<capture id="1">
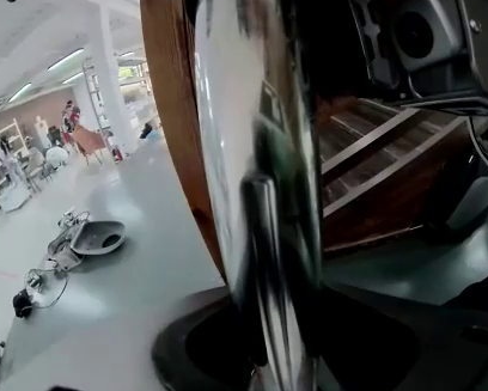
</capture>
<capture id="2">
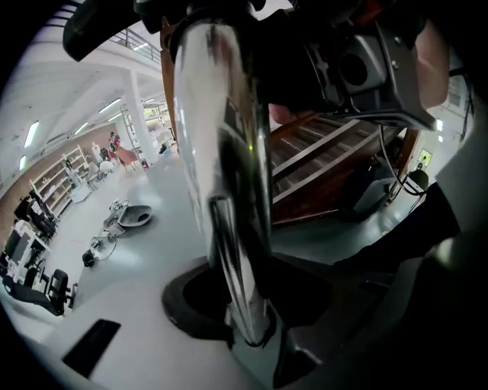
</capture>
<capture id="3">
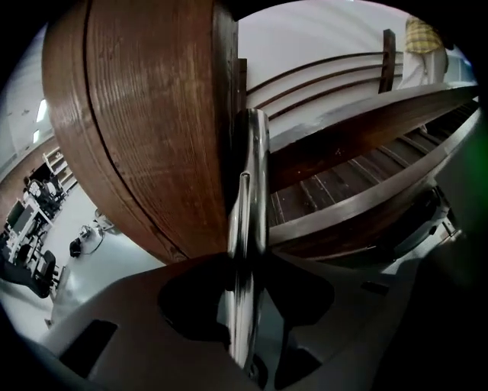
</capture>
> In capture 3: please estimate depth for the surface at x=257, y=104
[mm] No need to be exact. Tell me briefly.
Roughly 1112 mm.
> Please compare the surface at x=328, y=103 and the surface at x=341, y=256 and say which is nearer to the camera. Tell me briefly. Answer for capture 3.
The surface at x=341, y=256 is in front.
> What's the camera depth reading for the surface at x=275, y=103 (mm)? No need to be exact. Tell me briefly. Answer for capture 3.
Roughly 1096 mm.
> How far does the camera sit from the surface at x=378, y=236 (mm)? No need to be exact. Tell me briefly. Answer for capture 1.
Approximately 871 mm.
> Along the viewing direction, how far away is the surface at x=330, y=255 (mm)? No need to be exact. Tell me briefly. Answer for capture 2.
786 mm or so.
